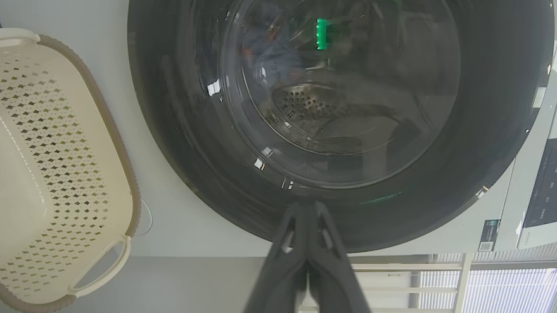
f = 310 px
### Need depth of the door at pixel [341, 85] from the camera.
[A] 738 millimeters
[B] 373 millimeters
B

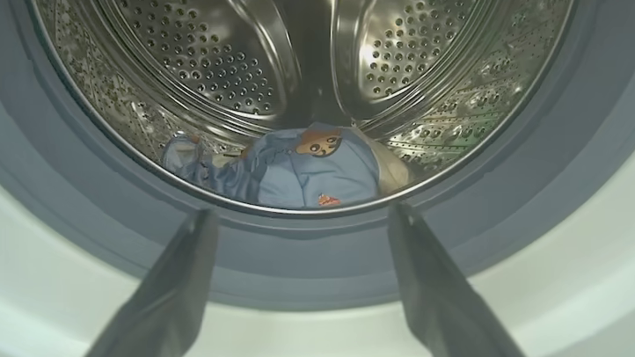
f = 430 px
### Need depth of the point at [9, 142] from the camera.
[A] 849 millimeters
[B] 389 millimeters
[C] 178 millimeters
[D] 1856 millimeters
C

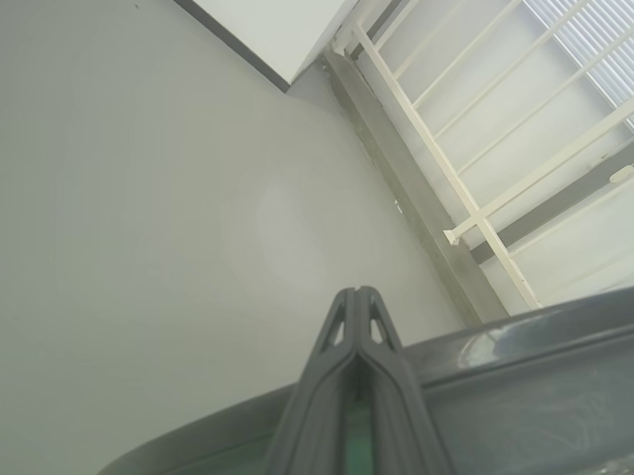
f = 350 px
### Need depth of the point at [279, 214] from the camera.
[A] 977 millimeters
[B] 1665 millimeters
A

